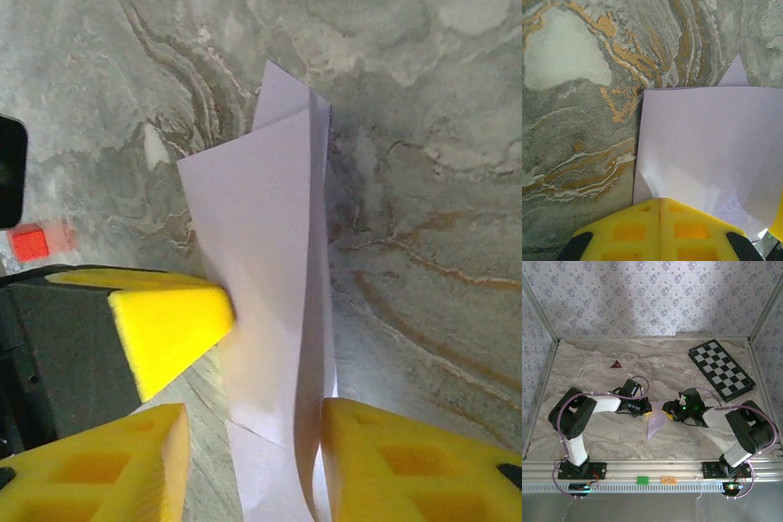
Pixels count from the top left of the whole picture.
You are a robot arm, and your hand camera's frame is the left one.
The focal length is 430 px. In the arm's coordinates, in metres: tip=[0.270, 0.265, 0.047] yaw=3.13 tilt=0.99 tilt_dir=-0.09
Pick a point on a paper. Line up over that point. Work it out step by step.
Paper: pixel (266, 247)
Where the gripper would land: (351, 373)
Gap right in the picture ≈ -0.031 m
Gap up in the picture ≈ 0.026 m
Picture right, in the arm's axes = (cos(yaw), sin(yaw)) = (cos(3.13), sin(3.13)) = (-1.000, 0.012)
Picture up, in the arm's axes = (-sin(yaw), cos(yaw)) = (-0.012, -1.000)
Move = gap right · picture right + gap up · picture up = -0.031 · (-1.000, 0.012) + 0.026 · (-0.012, -1.000) = (0.031, -0.026) m
Target = tip + move = (0.270, 0.265) + (0.031, -0.026) = (0.301, 0.239) m
Distance to move = √(0.031² + (-0.026)²) = 0.040 m
Lined up before moving (within 0.02 m)? 0.040 ≥ 0.02, so no
